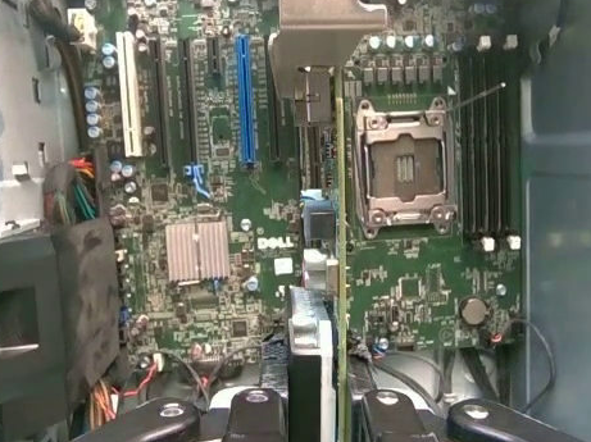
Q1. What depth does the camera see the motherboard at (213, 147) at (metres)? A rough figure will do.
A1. I'd say 0.37m.

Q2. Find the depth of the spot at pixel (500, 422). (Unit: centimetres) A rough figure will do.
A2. Roughly 10cm.

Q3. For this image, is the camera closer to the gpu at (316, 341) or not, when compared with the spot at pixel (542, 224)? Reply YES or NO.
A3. YES

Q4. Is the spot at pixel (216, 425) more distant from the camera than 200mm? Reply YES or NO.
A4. NO

